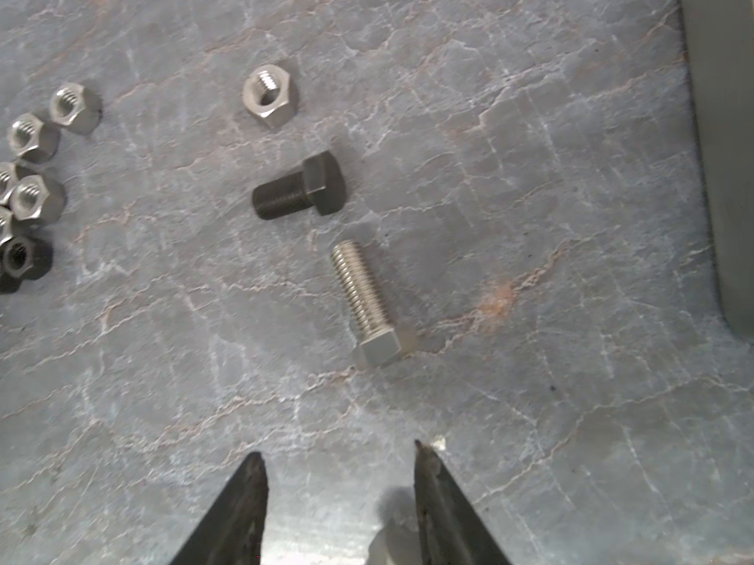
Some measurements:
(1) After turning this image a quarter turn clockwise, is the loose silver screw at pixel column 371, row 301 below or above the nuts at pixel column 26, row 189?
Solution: below
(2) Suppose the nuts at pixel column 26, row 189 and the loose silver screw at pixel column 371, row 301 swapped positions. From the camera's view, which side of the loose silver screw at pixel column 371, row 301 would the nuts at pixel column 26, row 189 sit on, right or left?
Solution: right
